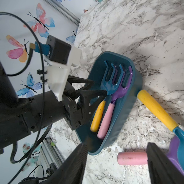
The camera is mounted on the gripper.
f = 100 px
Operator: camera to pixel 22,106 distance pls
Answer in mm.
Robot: around 164 mm
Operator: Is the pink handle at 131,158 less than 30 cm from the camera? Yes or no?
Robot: yes
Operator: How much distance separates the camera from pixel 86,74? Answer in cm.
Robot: around 47.6 cm
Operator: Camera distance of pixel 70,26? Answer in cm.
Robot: around 72.4 cm
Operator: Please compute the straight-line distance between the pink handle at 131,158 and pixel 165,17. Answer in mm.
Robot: around 330 mm
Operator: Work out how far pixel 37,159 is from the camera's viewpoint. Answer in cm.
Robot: around 72.3 cm
